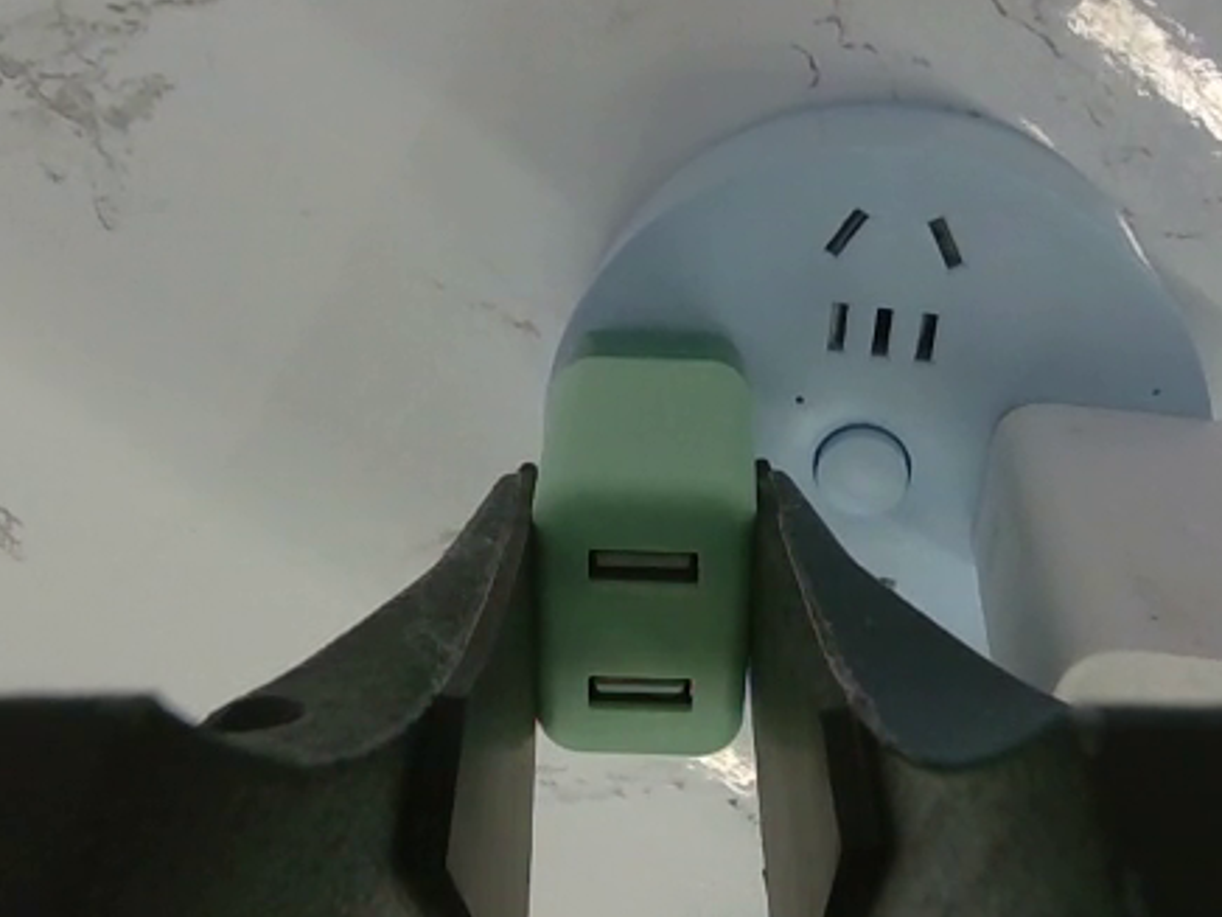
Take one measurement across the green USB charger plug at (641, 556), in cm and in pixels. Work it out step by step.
True span ≈ 5.6 cm
Endpoints: (631, 749), (653, 335)
Apparent span = √((653 − 631)² + (749 − 335)²) = 415 px
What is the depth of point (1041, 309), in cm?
15.3
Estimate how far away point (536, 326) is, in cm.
19.9
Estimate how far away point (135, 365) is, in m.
0.217
